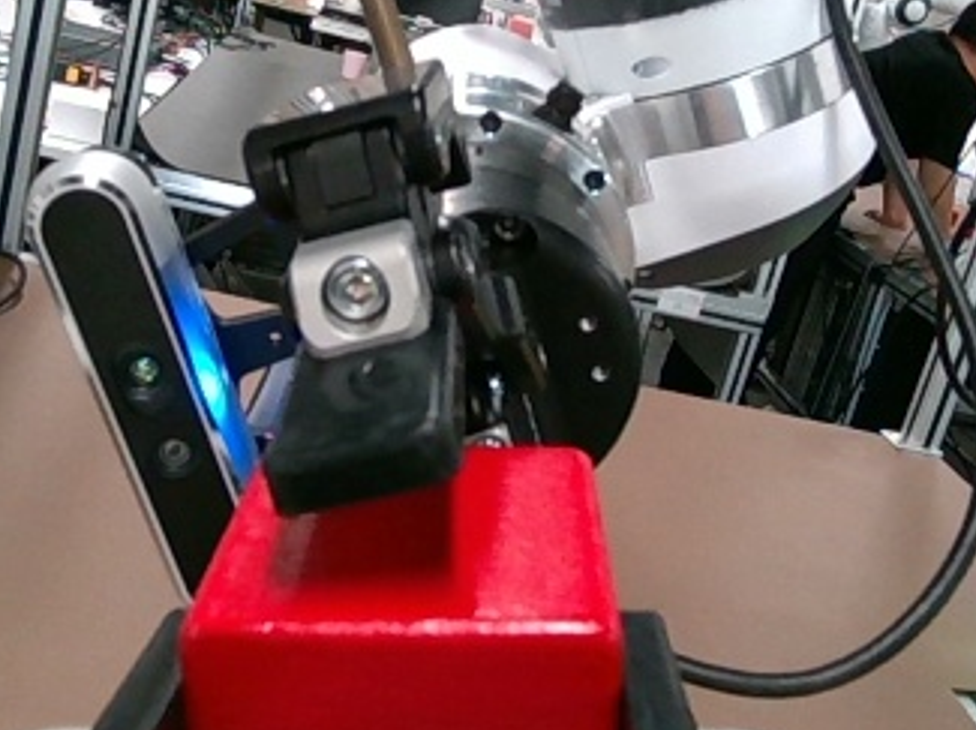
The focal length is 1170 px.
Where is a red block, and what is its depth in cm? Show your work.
Location: (397, 662)
Opposite edges: (184, 693), (620, 693)
Size in pixels = 620 - 184 = 436 px
Actual size ~ 4.8 cm
Depth = focal length * actual size / size in pixels = 1170 * 4.8 / 436 = 12.9 cm
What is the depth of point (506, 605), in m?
0.130
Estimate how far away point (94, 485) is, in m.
0.920
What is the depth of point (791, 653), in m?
0.935
